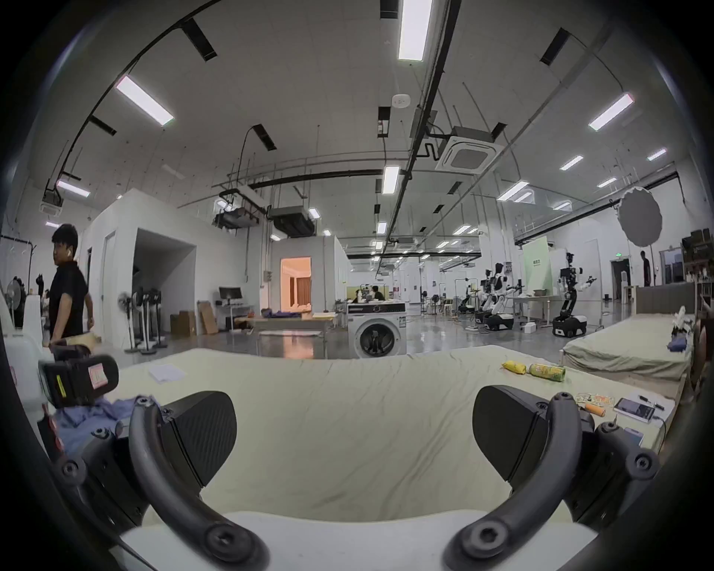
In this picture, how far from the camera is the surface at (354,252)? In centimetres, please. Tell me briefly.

The surface at (354,252) appears at a camera distance of 922.7 cm.

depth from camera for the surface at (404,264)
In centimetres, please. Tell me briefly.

The surface at (404,264) sits 830.7 cm from the camera.

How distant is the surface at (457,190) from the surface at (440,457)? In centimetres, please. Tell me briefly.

A string stretched from the surface at (440,457) to the surface at (457,190) would measure 975.8 cm.

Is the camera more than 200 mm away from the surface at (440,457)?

yes

